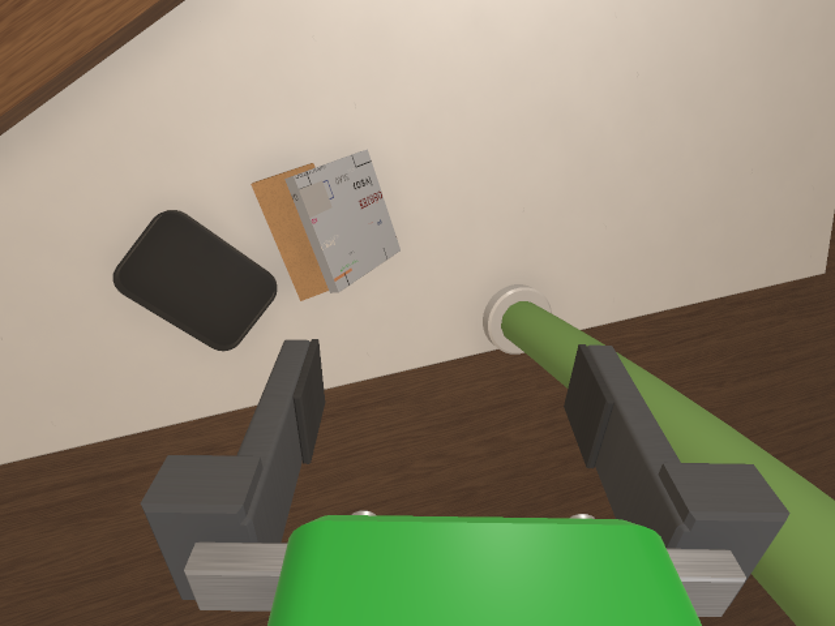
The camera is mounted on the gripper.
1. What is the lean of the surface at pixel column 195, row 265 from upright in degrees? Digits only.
90
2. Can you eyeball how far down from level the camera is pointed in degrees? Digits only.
67
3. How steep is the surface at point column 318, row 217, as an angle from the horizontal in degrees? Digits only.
41
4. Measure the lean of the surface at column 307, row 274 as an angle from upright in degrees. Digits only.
90
